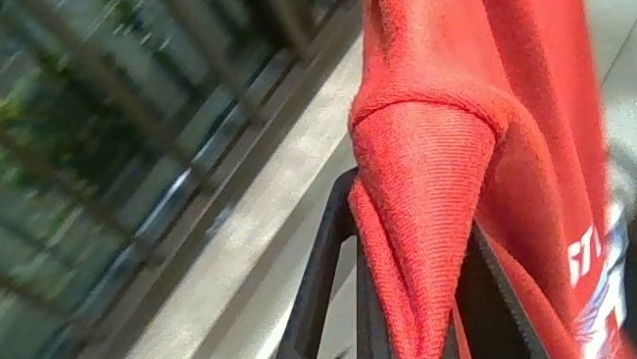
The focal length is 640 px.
The z-distance from the camera to the point at (x=346, y=1) is 1.035m.
Relative to the camera, the point at (x=291, y=184) sits at a depth of 0.973m.
The depth of the point at (x=193, y=331) is 0.920m.
The camera depth at the point at (x=249, y=30) is 0.970m.
The distance between the lens and the point at (x=210, y=134) is 0.971m.
The depth of the point at (x=612, y=84) is 1.156m.
